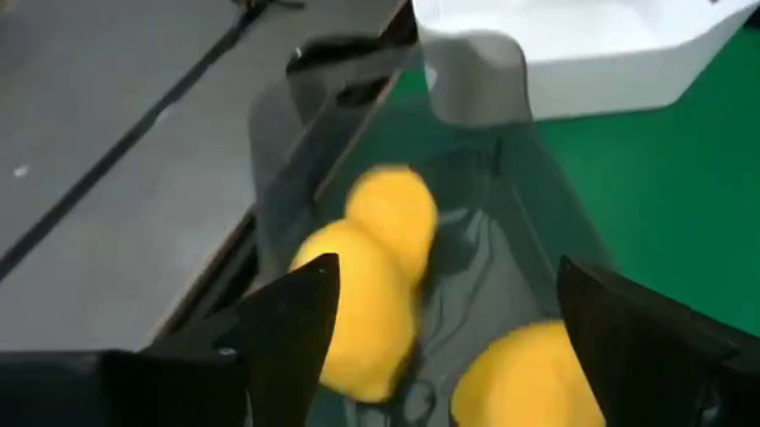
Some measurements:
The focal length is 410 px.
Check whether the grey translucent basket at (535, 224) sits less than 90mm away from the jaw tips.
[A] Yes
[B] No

B

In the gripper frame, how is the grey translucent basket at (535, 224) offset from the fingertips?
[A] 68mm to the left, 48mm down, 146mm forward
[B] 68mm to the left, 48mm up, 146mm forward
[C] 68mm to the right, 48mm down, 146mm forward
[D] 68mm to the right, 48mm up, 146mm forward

C

